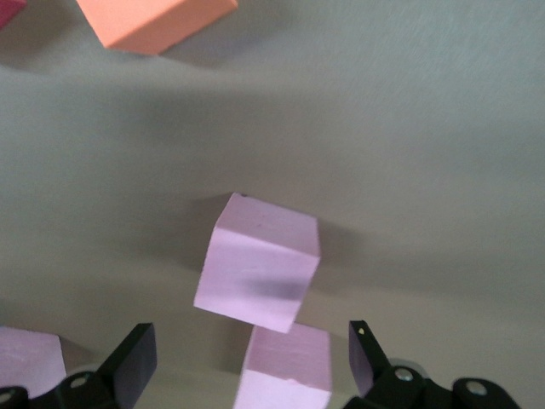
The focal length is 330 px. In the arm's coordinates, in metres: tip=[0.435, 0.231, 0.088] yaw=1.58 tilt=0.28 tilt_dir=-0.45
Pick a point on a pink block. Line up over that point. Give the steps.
Pink block: at (261, 262)
Spot straight below the gripper: (263, 284)
Offset right in the image ~ -0.001 m
Offset up in the image ~ 0.015 m
Image right, in the arm's axes = (cos(yaw), sin(yaw)) = (cos(1.58), sin(1.58)) = (-0.009, 1.000)
Image up, in the arm's axes = (-sin(yaw), cos(yaw)) = (-1.000, -0.009)
Move = offset right * image right + offset up * image up = -0.001 * (-0.009, 1.000) + 0.015 * (-1.000, -0.009) = (-0.015, -0.001) m
New position = tip + move = (0.435, 0.231) + (-0.015, -0.001) = (0.420, 0.230) m
Length of the move = sqrt((-0.015)**2 + (-0.001)**2) = 0.015 m
Already lined up (within 0.02 m)? 0.015 < 0.02, so yes
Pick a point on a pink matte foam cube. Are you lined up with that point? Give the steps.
Pink matte foam cube: at (286, 371)
Spot straight below the gripper: (263, 284)
Offset right in the image ~ 0.013 m
Offset up in the image ~ -0.078 m
Image right, in the arm's axes = (cos(yaw), sin(yaw)) = (cos(1.58), sin(1.58)) = (-0.009, 1.000)
Image up, in the arm's axes = (-sin(yaw), cos(yaw)) = (-1.000, -0.009)
Move = offset right * image right + offset up * image up = 0.013 * (-0.009, 1.000) + (-0.078) * (-1.000, -0.009) = (0.078, 0.014) m
New position = tip + move = (0.435, 0.231) + (0.078, 0.014) = (0.513, 0.245) m
Length of the move = sqrt(0.078**2 + 0.014**2) = 0.079 m
Lined up (within 0.02 m)? 0.079 >= 0.02, so no
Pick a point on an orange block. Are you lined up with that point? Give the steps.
Orange block: at (134, 25)
Spot straight below the gripper: (263, 284)
Offset right in the image ~ -0.059 m
Offset up in the image ~ 0.139 m
Image right, in the arm's axes = (cos(yaw), sin(yaw)) = (cos(1.58), sin(1.58)) = (-0.009, 1.000)
Image up, in the arm's axes = (-sin(yaw), cos(yaw)) = (-1.000, -0.009)
Move = offset right * image right + offset up * image up = -0.059 * (-0.009, 1.000) + 0.139 * (-1.000, -0.009) = (-0.138, -0.060) m
New position = tip + move = (0.435, 0.231) + (-0.138, -0.060) = (0.297, 0.171) m
Length of the move = sqrt((-0.138)**2 + (-0.060)**2) = 0.150 m
Lined up (within 0.02 m)? 0.150 >= 0.02, so no
